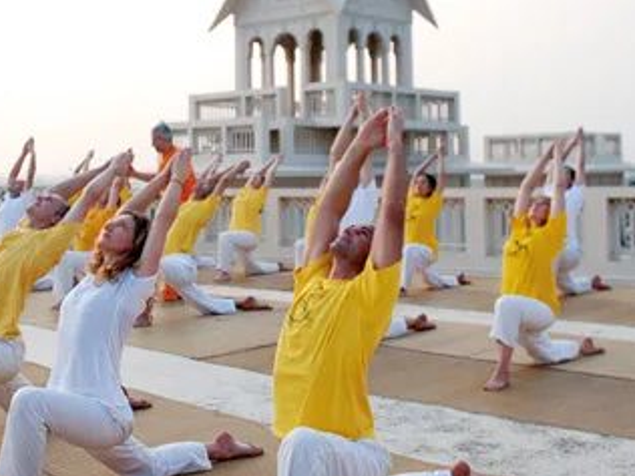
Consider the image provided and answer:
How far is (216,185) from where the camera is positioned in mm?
10732

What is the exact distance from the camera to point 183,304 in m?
11.2

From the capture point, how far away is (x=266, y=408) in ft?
20.0

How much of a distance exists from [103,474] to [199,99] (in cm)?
2082

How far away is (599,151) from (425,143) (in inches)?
247

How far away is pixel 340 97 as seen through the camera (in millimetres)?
23446

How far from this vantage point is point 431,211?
11.6m

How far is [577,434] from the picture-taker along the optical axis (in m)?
5.50

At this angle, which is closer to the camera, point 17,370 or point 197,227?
point 17,370

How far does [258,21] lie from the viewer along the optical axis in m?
27.6

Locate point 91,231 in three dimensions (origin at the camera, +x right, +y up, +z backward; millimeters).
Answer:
(-2683, 71, -10512)

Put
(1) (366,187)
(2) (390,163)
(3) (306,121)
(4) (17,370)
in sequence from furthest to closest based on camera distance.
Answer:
(3) (306,121), (1) (366,187), (4) (17,370), (2) (390,163)

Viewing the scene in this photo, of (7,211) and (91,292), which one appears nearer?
(91,292)

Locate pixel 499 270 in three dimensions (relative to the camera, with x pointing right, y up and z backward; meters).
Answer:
(2.73, -0.49, -14.13)

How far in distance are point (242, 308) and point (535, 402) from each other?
495cm

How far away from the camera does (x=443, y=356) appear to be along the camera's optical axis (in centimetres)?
782

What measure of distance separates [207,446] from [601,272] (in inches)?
375

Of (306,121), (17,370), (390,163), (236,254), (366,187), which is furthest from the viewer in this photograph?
(306,121)

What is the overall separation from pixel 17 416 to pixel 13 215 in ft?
29.0

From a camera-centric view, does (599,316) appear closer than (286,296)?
Yes

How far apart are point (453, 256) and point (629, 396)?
8.37 metres

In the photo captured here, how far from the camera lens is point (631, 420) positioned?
5.78 meters

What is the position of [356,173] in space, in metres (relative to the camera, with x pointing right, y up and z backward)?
(0.15, 0.25, -3.60)
